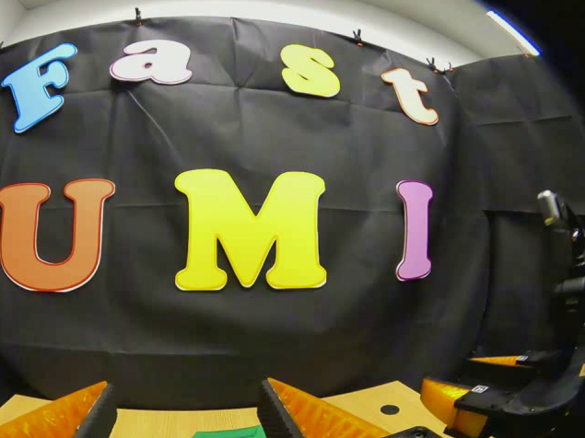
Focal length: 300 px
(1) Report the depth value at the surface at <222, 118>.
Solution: 26.8in
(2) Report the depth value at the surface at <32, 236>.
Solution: 18.0in
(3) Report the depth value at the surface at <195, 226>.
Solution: 23.6in
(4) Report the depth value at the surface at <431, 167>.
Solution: 33.1in
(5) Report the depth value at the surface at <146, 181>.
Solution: 23.0in
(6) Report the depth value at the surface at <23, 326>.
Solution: 15.7in
